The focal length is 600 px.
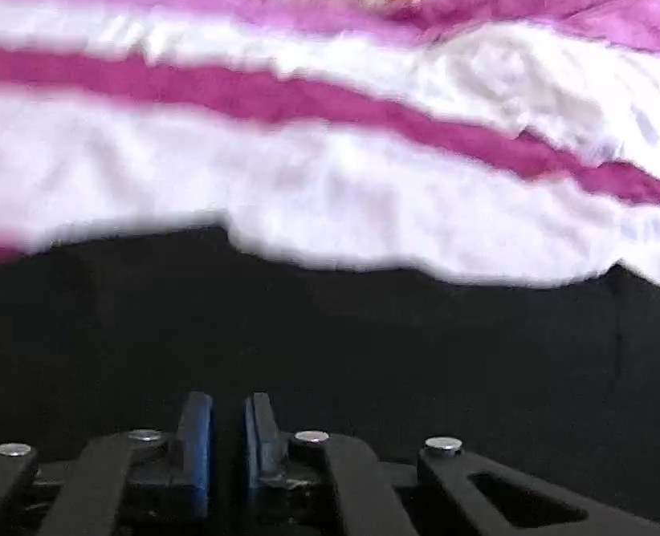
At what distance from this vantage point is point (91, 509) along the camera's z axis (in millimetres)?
72

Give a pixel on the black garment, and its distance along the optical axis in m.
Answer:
[311, 343], 0.230 m

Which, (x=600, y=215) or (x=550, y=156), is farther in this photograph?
(x=550, y=156)

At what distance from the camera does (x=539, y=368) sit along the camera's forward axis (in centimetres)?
25.9

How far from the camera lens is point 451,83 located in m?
0.685

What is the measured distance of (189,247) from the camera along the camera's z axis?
0.850 feet

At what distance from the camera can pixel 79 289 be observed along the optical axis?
8.24 inches

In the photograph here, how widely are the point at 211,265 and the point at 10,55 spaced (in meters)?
0.383

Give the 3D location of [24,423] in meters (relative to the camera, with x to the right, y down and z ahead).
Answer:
(-0.084, 0.044, 0.148)

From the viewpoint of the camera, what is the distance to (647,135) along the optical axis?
2.419 feet

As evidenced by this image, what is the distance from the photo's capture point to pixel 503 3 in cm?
102.9

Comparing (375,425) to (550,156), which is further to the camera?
(550,156)

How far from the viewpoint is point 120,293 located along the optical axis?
216mm

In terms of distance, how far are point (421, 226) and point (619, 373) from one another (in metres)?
0.139

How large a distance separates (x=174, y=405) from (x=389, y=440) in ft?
0.239

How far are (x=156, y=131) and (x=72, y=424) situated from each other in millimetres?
248

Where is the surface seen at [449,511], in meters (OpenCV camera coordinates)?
(0.019, 0.036, 0.084)

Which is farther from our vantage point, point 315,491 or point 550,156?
point 550,156
